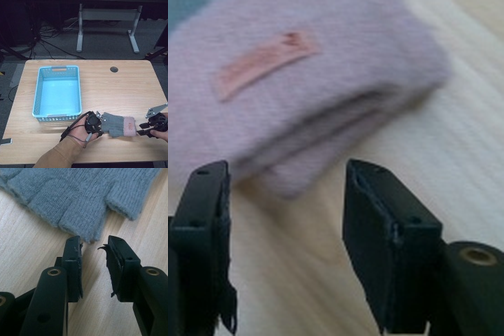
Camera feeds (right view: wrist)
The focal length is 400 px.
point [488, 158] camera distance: 156 millimetres
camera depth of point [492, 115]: 159 millimetres
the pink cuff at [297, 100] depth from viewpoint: 115 millimetres
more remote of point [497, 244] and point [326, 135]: point [497, 244]
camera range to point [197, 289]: 69 millimetres
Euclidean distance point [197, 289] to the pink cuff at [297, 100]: 64 millimetres
